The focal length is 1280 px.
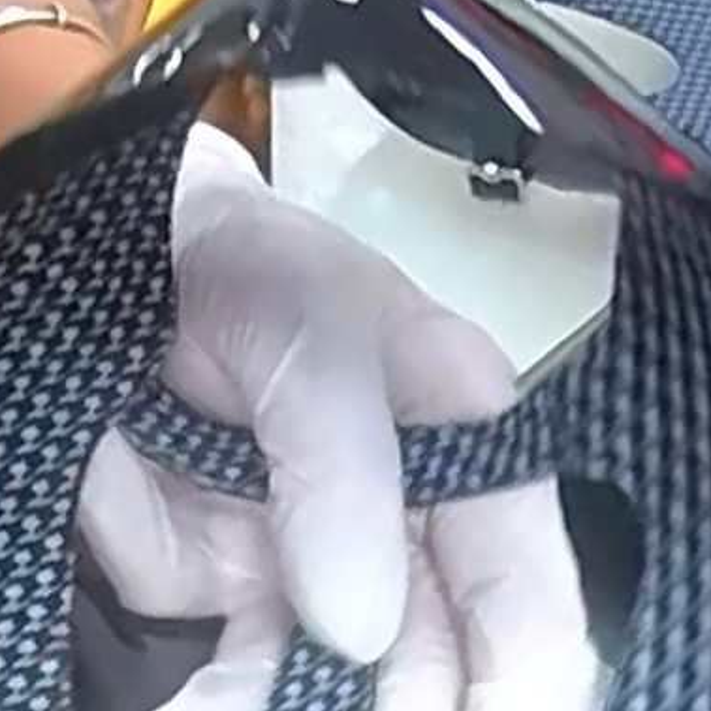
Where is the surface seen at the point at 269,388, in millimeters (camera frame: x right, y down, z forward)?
(-14, 5, 204)

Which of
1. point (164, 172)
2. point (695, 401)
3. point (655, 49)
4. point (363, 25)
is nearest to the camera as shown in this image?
point (695, 401)

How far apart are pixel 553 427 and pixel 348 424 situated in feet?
0.106

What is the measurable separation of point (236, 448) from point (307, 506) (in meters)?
0.031

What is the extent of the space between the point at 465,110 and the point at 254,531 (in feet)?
0.677

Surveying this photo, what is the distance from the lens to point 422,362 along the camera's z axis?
220 millimetres

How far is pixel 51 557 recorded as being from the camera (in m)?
0.208

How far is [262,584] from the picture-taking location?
23.0cm

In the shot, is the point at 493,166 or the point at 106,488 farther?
the point at 493,166

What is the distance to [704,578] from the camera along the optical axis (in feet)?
0.587

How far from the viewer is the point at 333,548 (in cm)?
19.9

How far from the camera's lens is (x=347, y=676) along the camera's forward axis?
20.3 centimetres

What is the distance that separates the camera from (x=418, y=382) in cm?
21.8

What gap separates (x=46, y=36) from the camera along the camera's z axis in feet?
0.968

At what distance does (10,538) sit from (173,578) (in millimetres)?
31

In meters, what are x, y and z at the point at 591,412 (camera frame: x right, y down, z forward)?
(0.035, 0.008, 0.192)

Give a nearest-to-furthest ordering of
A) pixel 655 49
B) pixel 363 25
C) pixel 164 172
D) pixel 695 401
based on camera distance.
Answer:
pixel 695 401
pixel 164 172
pixel 363 25
pixel 655 49

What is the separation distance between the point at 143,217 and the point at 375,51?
21.8 cm

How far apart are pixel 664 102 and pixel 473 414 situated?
0.309 meters

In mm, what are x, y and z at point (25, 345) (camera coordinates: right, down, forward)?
(-52, -2, 198)

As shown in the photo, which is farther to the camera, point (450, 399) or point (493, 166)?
point (493, 166)

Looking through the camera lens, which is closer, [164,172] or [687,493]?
[687,493]

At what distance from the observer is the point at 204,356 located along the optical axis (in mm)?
213
